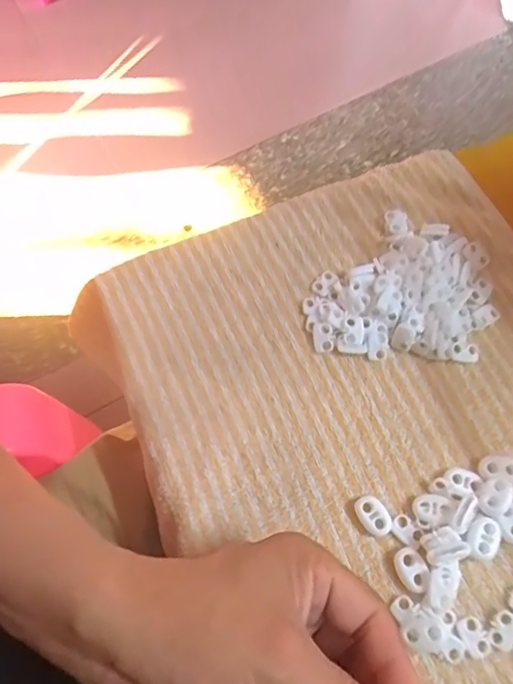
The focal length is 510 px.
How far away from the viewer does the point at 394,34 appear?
56.59 inches

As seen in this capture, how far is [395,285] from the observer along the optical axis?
0.320 m

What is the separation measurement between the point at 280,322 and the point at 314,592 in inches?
6.47

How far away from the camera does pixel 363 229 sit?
14.01 inches

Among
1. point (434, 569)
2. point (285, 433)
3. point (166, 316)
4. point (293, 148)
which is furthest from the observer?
point (293, 148)

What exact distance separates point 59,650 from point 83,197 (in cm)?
102.2

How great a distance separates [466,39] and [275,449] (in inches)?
60.67

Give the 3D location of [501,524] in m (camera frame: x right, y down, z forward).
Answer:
(0.130, 0.097, 0.268)

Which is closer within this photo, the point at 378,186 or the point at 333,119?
the point at 378,186

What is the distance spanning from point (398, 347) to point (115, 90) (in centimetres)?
105.7

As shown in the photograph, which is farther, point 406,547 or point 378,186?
point 378,186

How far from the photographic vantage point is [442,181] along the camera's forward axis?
372 millimetres

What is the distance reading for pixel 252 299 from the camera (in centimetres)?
33.6

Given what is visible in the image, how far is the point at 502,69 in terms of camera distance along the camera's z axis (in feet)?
3.713

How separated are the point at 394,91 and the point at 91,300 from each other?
101.1 cm

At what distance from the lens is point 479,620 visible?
25.9 cm

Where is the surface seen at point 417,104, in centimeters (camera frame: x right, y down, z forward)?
(34.6, -51.1, 108.8)

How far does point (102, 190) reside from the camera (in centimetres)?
107.9

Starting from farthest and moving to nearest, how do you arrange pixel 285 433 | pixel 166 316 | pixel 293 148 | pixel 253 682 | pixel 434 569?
1. pixel 293 148
2. pixel 166 316
3. pixel 285 433
4. pixel 434 569
5. pixel 253 682

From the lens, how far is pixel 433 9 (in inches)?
53.91

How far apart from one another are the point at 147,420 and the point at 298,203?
0.619 feet

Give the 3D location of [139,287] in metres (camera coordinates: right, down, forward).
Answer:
(-0.078, -0.037, 0.337)

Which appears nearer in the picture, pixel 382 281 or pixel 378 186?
pixel 382 281
